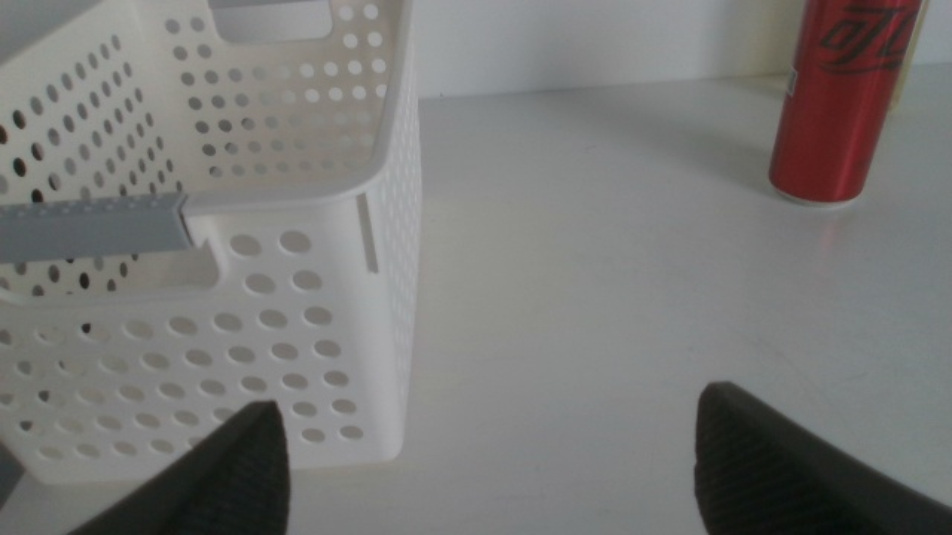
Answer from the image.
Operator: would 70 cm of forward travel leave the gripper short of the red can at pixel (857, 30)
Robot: No.
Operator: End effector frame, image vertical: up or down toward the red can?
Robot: Move up in the image.
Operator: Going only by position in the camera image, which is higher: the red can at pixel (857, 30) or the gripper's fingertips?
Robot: The red can at pixel (857, 30) is higher in the camera image.
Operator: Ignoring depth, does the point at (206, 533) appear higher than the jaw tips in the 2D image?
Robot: No.
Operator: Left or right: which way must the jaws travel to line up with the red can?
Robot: For the red can, it's right.
